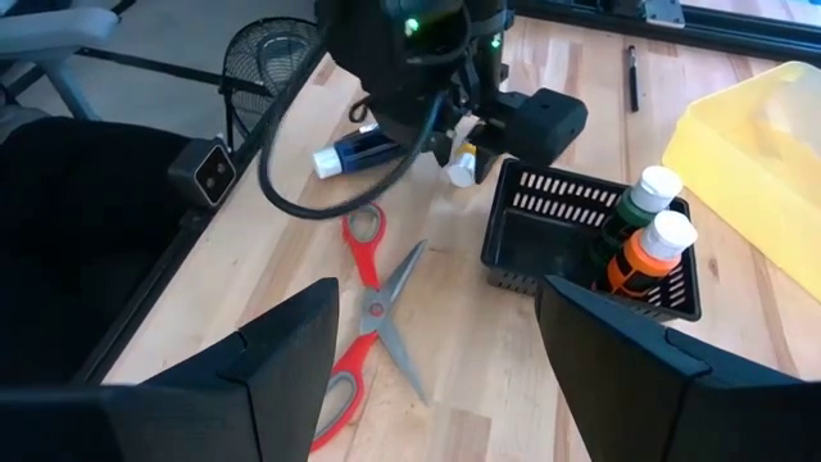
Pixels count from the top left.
Q1. Which way does the red-handled scissors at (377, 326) have to go in the picture to reach the white cap at (671, 235)? Up or down?
a) down b) up
A1. b) up

Q2. Moving the white cap at (671, 235) horizontally to reach the red-handled scissors: right or left?
a) left b) right
A2. a) left

Q3. Moving the orange bottle horizontally to reach the red-handled scissors: right or left?
a) left b) right
A3. a) left

Q4. Does a 6cm forward stroke of the gripper leave the fingertips short of the white cap at (671, 235)?
a) No b) Yes
A4. b) Yes

Q5. Quick check: if the gripper pushes 7cm straight ahead, do the fingertips go beyond the red-handled scissors?
a) Yes b) No
A5. b) No

